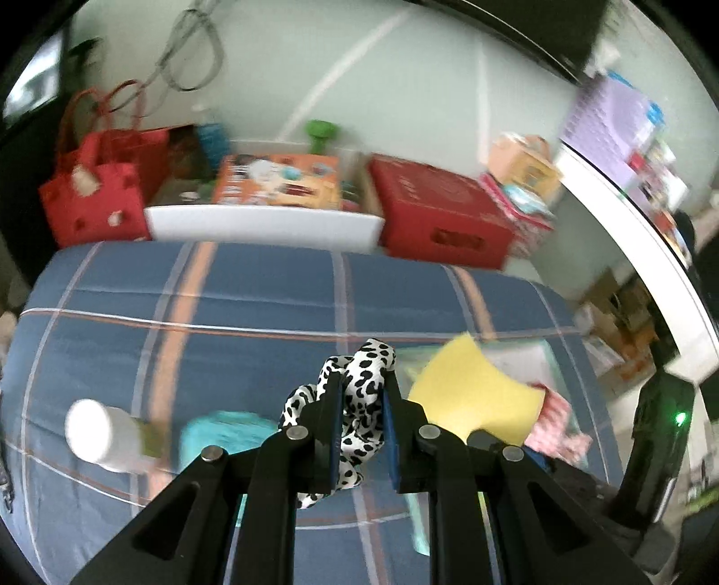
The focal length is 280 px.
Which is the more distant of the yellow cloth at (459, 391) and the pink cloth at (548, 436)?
pink cloth
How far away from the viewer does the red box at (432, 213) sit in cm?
51.0
